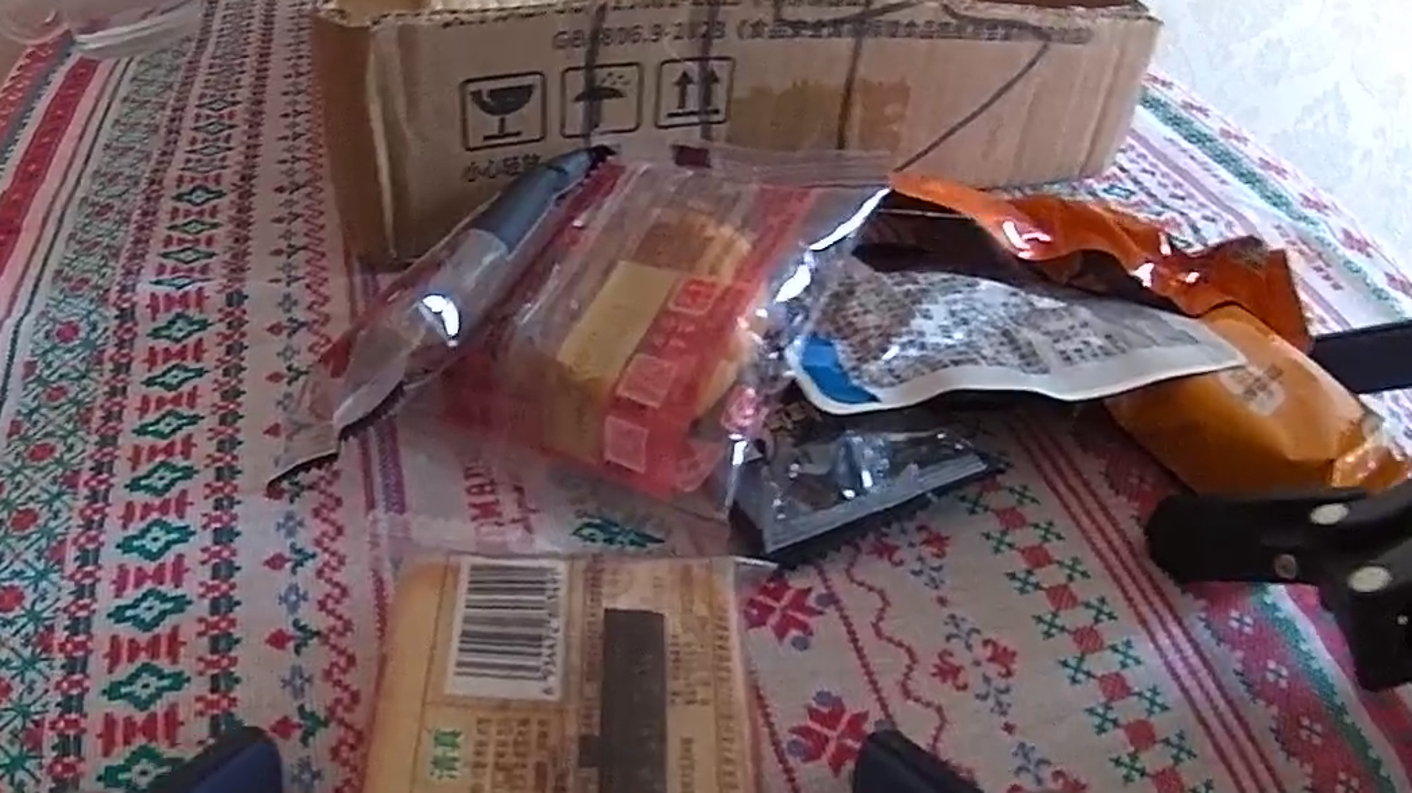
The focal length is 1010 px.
Measured across, the barcode located at x=510, y=619 comes to 1.7 cm.
Judging by eye, the barcode located at x=510, y=619 is 15.4 cm from the camera.
